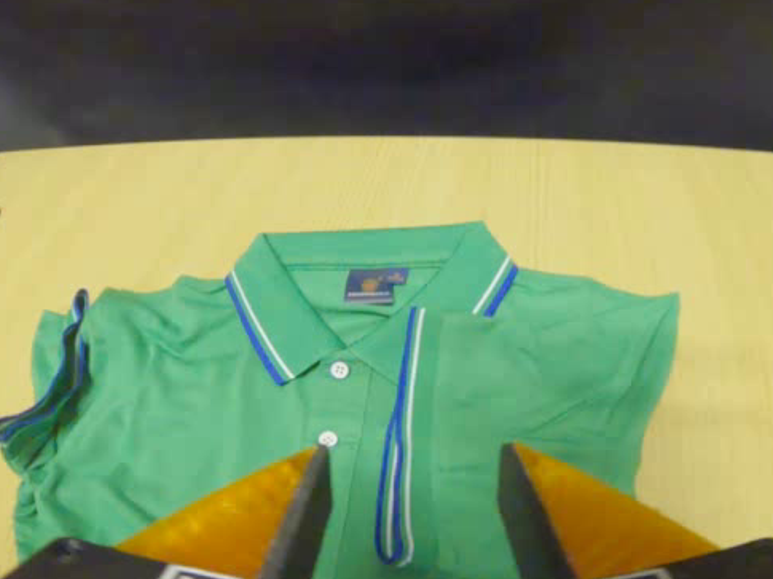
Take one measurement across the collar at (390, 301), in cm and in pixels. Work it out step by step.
Physical size ≈ 14.6 cm
Edges: (238, 310), (502, 296)
Size in pixels = sqrt((502 - 238)^2 + (310 - 296)^2) = 264 px
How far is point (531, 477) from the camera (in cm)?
11.8
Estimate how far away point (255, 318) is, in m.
0.267
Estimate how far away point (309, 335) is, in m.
0.254
